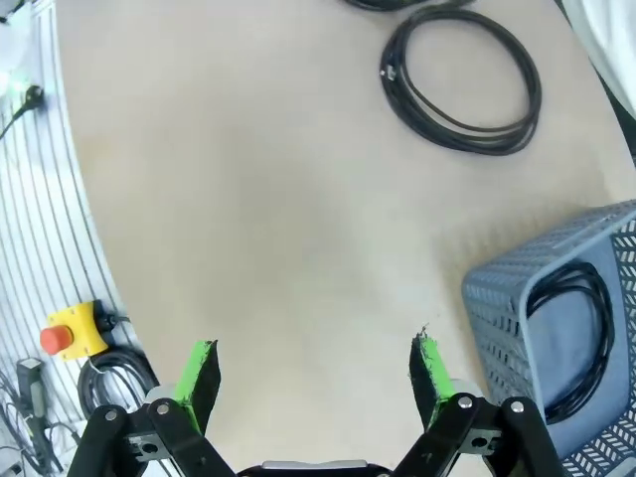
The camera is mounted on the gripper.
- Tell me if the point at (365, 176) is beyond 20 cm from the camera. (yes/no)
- Yes
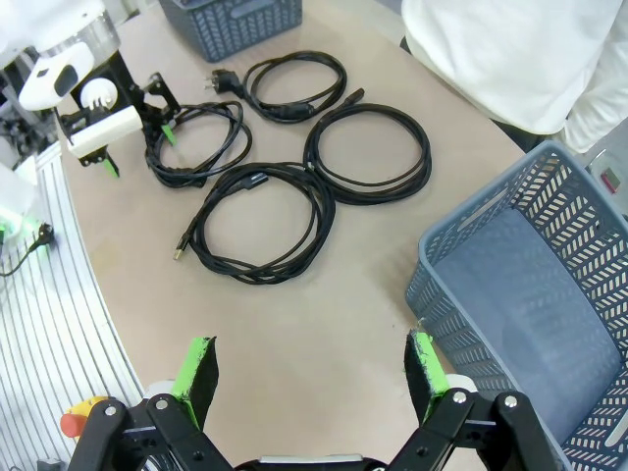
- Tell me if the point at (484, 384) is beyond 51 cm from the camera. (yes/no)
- No
